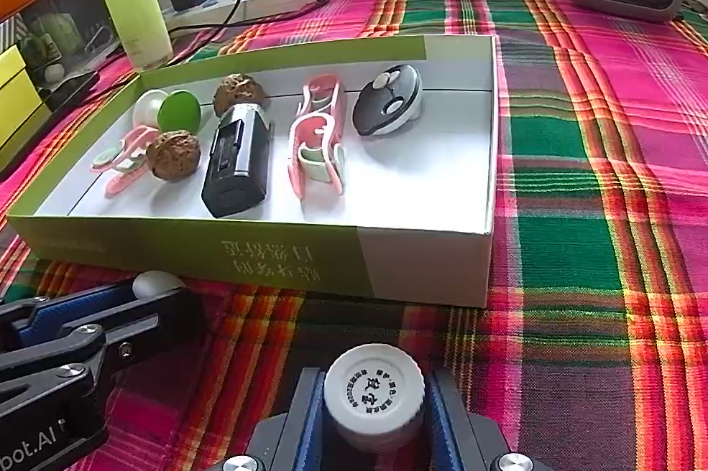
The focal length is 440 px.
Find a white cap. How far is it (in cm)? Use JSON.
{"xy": [373, 390], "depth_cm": 11.2}
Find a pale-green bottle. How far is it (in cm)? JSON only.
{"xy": [134, 6], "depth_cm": 32.4}
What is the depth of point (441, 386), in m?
0.110
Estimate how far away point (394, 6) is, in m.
0.365
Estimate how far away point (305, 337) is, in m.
0.149
